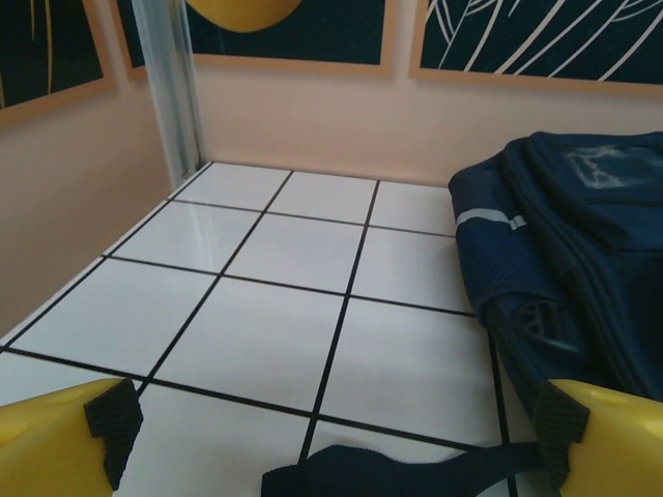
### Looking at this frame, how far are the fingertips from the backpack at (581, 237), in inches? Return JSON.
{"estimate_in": 8.0}

